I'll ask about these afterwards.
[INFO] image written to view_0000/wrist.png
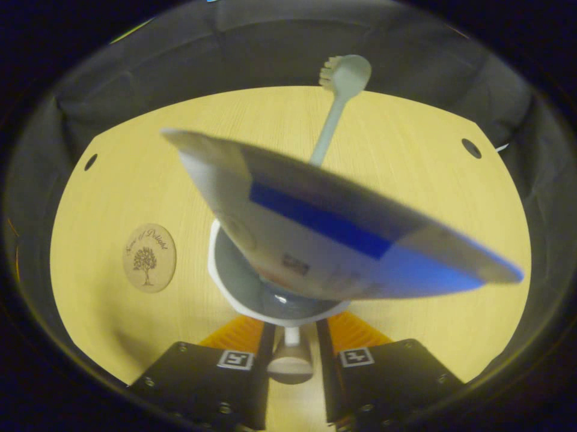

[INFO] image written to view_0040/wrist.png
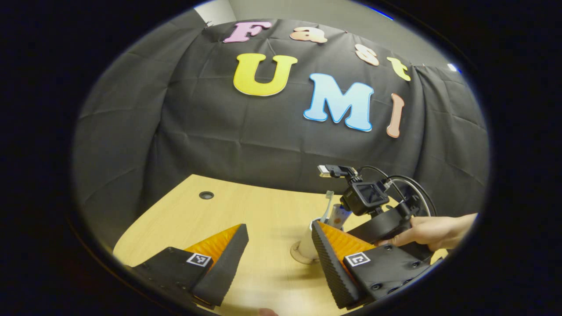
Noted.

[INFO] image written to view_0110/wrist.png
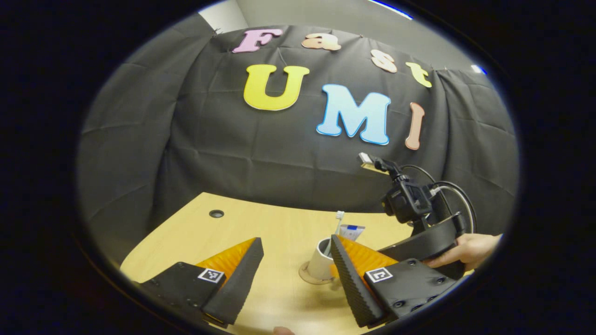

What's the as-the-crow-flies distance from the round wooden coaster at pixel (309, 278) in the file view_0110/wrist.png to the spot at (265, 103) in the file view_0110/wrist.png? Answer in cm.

88

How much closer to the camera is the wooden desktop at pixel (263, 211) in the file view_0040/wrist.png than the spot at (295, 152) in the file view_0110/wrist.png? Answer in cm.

28

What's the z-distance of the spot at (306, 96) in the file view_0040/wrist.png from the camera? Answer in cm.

71

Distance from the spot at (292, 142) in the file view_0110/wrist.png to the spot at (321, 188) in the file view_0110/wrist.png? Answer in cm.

32

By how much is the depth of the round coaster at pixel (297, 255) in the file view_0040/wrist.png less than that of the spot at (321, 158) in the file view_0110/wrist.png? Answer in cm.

49

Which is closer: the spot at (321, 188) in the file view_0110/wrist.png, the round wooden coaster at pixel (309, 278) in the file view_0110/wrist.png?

round wooden coaster at pixel (309, 278) in the file view_0110/wrist.png

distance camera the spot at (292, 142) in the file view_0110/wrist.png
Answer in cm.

76

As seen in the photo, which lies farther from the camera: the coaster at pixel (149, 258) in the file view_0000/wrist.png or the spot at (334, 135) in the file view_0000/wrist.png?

spot at (334, 135) in the file view_0000/wrist.png

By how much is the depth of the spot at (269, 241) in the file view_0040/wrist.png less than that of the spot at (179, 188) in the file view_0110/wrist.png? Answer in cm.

41

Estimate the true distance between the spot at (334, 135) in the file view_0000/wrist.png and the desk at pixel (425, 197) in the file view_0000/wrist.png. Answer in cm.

15

